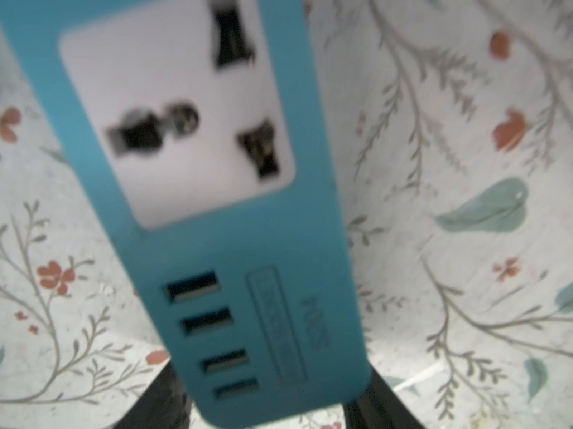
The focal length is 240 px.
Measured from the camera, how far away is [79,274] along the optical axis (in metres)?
0.080

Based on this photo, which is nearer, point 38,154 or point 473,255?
point 38,154

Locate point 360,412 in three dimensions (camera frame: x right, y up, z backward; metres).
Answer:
(0.021, -0.053, -0.071)

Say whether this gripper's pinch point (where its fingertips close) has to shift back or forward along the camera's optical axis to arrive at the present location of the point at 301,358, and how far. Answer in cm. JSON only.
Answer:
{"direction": "back", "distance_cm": 3.2}

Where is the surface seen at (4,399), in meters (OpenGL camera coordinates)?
(-0.119, -0.073, -0.092)

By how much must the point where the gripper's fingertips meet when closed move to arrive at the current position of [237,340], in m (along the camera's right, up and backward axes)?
(-0.003, 0.022, 0.035)

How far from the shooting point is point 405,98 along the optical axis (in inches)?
3.02

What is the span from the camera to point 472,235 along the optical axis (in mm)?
94

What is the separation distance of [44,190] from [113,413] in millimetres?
94

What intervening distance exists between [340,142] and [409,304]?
0.067m

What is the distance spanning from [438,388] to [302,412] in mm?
84

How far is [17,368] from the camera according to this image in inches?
3.48

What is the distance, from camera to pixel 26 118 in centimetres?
6.4

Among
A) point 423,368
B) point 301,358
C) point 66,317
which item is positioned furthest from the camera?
point 423,368

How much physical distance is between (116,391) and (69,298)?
0.147 ft

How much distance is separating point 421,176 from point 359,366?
5.9 cm

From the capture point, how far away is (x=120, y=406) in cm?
10.0

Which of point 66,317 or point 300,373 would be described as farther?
point 66,317

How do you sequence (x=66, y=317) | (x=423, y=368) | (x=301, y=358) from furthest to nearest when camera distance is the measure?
1. (x=423, y=368)
2. (x=66, y=317)
3. (x=301, y=358)

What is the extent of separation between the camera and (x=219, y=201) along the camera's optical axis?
0.048m

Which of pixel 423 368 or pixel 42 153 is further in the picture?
pixel 423 368

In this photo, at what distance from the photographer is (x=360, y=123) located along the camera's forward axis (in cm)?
7.7

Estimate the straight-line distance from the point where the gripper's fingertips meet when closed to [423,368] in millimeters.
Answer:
72

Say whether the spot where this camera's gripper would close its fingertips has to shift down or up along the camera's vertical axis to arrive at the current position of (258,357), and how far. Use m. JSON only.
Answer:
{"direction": "up", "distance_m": 0.017}

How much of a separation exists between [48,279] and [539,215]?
178 mm

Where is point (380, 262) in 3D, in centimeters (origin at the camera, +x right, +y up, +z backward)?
(3.4, -1.7, -9.3)

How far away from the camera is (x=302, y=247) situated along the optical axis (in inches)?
2.08
